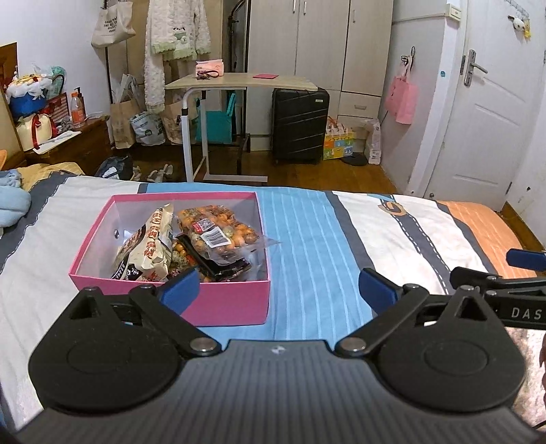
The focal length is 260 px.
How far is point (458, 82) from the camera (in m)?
1.020
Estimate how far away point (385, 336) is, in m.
0.062
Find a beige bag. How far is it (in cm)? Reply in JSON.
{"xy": [154, 244], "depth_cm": 32.5}
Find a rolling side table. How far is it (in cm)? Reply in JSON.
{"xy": [239, 82], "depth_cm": 89.5}
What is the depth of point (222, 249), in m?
0.312
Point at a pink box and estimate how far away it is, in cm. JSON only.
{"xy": [225, 306], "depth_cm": 32.3}
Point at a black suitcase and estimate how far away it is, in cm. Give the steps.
Position in the image: (300, 126)
Endpoints: (271, 124), (326, 126)
Span in the image = √((326 − 271)² + (126 − 124)²) = 55 px
True span ≈ 36.2 cm
Distance = focal length × true span / span in the image = 260 × 36.2 / 55 = 171.1 cm
